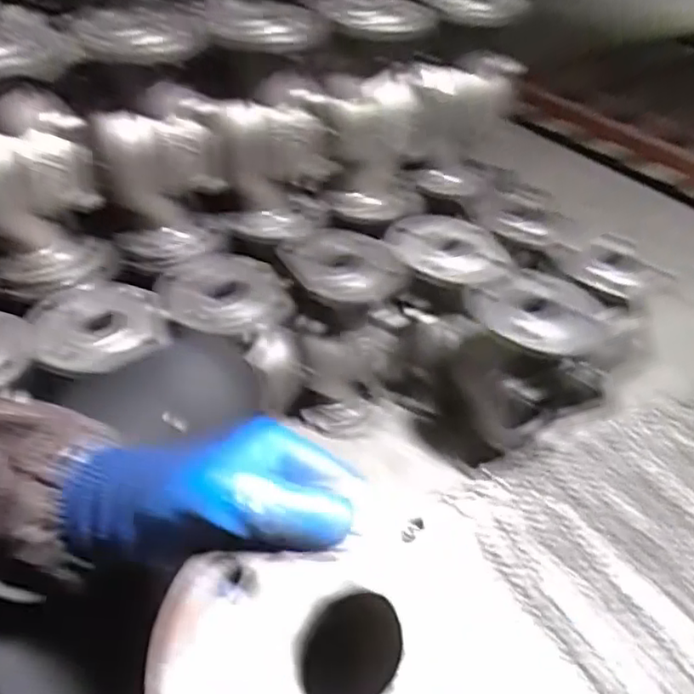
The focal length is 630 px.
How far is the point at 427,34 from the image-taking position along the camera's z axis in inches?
28.73

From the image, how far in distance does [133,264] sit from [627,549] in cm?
66.6

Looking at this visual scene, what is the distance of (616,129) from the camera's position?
1313mm

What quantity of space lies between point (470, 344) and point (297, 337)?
0.24m

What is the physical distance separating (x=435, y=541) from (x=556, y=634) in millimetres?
333

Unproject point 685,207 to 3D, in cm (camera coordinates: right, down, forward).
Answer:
(64.1, -26.5, 118.9)

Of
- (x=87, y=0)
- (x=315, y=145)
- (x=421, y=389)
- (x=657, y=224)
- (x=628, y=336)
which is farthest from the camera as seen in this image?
(x=657, y=224)

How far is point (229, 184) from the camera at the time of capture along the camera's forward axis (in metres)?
0.82

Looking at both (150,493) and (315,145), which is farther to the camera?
(315,145)

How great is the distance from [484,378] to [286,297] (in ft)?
0.94

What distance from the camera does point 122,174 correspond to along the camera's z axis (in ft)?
2.52

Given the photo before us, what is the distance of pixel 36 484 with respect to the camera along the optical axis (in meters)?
0.31

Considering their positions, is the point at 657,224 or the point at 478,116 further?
the point at 657,224

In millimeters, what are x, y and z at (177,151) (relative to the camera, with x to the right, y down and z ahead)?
(-201, -231, 741)

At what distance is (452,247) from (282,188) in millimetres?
247

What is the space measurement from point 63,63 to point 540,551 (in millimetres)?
736

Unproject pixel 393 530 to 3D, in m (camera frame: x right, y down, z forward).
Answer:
(0.022, 0.088, 0.300)

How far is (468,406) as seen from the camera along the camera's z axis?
89.0 cm

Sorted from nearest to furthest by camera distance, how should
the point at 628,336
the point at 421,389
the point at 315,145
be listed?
the point at 315,145 < the point at 628,336 < the point at 421,389

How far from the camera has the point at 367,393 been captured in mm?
1015

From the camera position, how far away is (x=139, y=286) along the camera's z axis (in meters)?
0.79

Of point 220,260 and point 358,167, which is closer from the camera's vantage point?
point 220,260

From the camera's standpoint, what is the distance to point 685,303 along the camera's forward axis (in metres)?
1.23
